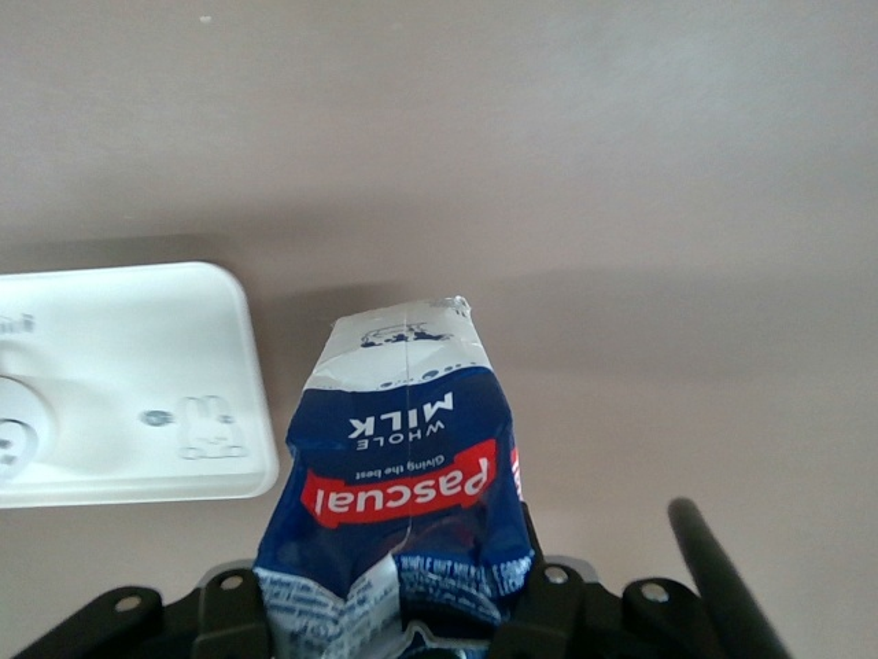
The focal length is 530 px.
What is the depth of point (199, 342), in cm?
44.0
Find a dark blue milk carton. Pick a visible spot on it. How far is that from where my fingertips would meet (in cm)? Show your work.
Where the fingertips would meet: at (407, 525), depth ≈ 16.4 cm
Dark blue milk carton: at (394, 541), depth ≈ 11.4 cm
Ahead = object depth - fingertip depth = 11.4 - 16.4 = -5.0 cm
Right of the fingertips ≈ 0.0 cm
Down from the fingertips ≈ -1.5 cm
Distance = √(ahead² + right² + down²) = √((-5.0)² + 0.0² + (-1.5)²) = 5.2 cm
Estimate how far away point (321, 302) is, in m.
0.431
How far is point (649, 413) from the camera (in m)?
0.452
